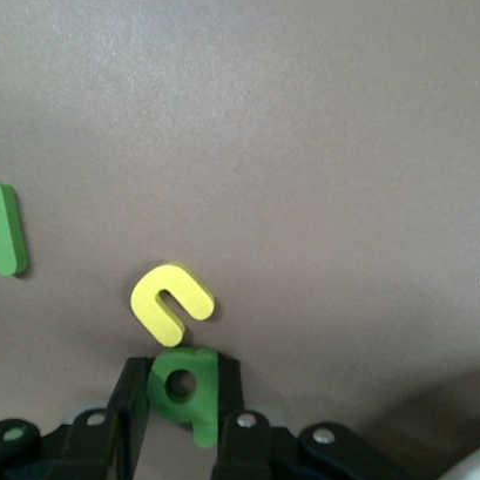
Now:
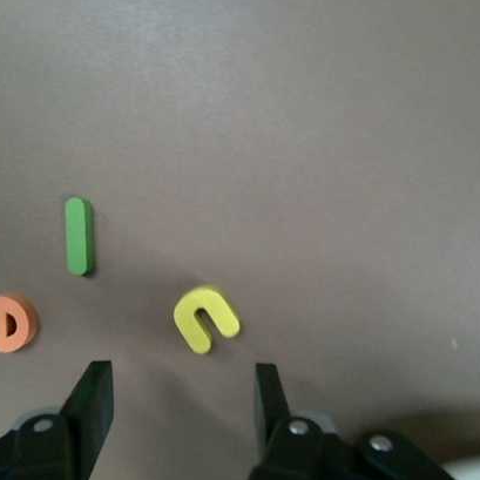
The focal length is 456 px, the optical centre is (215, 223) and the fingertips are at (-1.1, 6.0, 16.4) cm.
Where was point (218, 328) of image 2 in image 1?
[188, 310]
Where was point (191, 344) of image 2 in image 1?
[158, 336]
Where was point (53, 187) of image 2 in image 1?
out of view
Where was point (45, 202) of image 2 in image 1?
out of view
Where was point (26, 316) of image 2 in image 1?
out of view
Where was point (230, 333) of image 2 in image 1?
[203, 315]
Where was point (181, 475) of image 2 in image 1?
out of view
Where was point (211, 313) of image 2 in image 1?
[177, 294]
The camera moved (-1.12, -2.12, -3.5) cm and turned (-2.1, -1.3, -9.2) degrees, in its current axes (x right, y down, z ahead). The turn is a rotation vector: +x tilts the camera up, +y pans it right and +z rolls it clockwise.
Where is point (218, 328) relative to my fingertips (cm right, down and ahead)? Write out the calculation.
Match in image 1: (188, 310)
Lens distortion: small
Corrected for the turn = (188, 310) rotated by (2.1, 1.3, 9.2) degrees = (186, 288)
Disparity in y = 288 - 328 = -40 px
Pixels from centre = 288 - 223 = 65 px
Depth = (focal length * move down - pixels from centre * move ahead) / disparity = (456 * (-2.12) - 65 * (-3.5)) / (-40) = (-966.72 - (-227.5)) / (-40) = -739.22 / (-40) = 18.5 cm
Right of the camera = (x - centre x) * depth / focal length = (218 - 215) * 18.5 / 456 = 0.1 cm
Down from the camera = (y - centre y) * depth / focal length = (328 - 223) * 18.5 / 456 = 4.3 cm
From the fingertips = (right, down, depth) - fingertips = (0.1, 4.3, 18.5) - (-1.1, 6.0, 16.4) = (1.2, -1.7, 2.1) cm
Would the fingertips close on that exact spot? no
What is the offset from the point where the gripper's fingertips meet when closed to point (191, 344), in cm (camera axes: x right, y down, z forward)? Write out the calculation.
Match in image 1: (158, 336)
Lens distortion: small
Corrected for the turn = (158, 336) rotated by (2.1, 1.3, 9.2) degrees = (153, 309)
Disparity in x = 153 - 191 = -38 px
Pixels from centre = 153 - 215 = -62 px
Depth = (focal length * move right - pixels from centre * move ahead) / disparity = (456 * (-1.12) - (-62) * (-3.5)) / (-38) = (-510.72 - 217) / (-38) = -727.72 / (-38) = 19.2 cm
Right of the camera = (x - centre x) * depth / focal length = (191 - 215) * 19.2 / 456 = -1.0 cm
Down from the camera = (y - centre y) * depth / focal length = (344 - 223) * 19.2 / 456 = 5.1 cm
From the fingertips = (right, down, depth) - fingertips = (-1.0, 5.1, 19.2) - (-1.1, 6.0, 16.4) = (0.1, -0.9, 2.8) cm
Would the fingertips close on that exact spot? no
